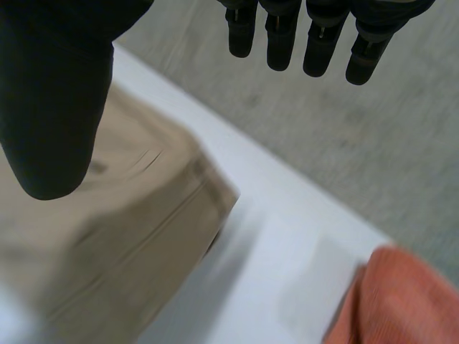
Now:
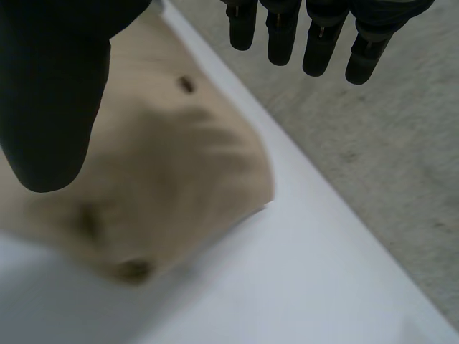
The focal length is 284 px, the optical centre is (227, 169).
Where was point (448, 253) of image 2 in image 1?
[358, 166]
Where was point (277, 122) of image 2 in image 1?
[176, 84]
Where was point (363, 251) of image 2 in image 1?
[280, 188]
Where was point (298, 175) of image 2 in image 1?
[200, 134]
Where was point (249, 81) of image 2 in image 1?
[134, 47]
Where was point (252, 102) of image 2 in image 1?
[140, 69]
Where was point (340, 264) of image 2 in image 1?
[248, 210]
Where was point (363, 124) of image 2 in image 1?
[256, 64]
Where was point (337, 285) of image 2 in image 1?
[242, 233]
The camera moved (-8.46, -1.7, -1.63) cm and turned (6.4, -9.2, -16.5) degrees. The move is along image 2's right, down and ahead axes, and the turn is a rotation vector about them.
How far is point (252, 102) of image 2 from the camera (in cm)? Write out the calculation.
Same point in image 1: (140, 69)
Lens distortion: small
Corrected for the turn = (140, 69) rotated by (-6.4, 9.2, 16.5) degrees = (215, 92)
Disparity in x = 215 − 252 = -37 px
Pixels from centre = 215 − 227 = -12 px
Depth = (focal length × move right − pixels from centre × move ahead) ÷ disparity = (284 × (-8.46) − (-12) × (-1.63)) ÷ (-37) = (-2402.64 − 19.56) ÷ (-37) = -2422.2 ÷ (-37) = 65.5 cm
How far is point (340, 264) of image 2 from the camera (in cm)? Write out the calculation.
Same point in image 1: (248, 210)
Lens distortion: small
Corrected for the turn = (248, 210) rotated by (-6.4, 9.2, 16.5) degrees = (277, 255)
Disparity in x = 277 − 340 = -63 px
Pixels from centre = 277 − 227 = 50 px
Depth = (focal length × move right − pixels from centre × move ahead) ÷ disparity = (284 × (-8.46) − 50 × (-1.63)) ÷ (-63) = (-2402.64 − (-81.5)) ÷ (-63) = -2321.14 ÷ (-63) = 36.8 cm
